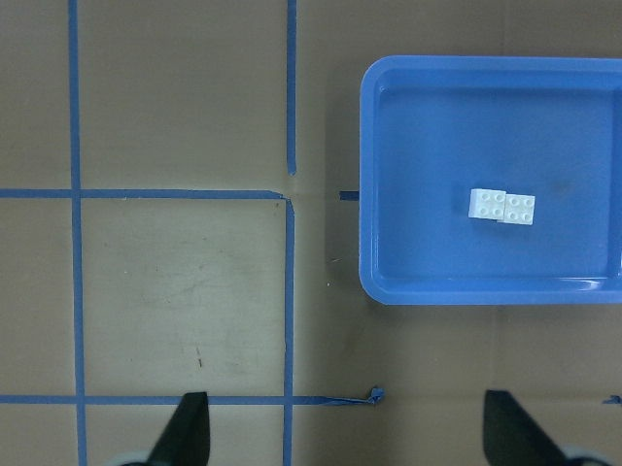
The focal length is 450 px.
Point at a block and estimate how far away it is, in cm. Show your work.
Position in the image: (487, 204)
Opposite edges: (470, 202), (504, 205)
Size in the image = sqrt((504 - 470)^2 + (205 - 202)^2) = 34 px
Actual size: about 3.7 cm
Distance = focal length * actual size / size in the image = 450 * 3.7 / 34 = 49.0 cm
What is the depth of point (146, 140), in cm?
50.6
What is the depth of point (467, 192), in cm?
51.5
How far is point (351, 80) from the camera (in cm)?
50.5
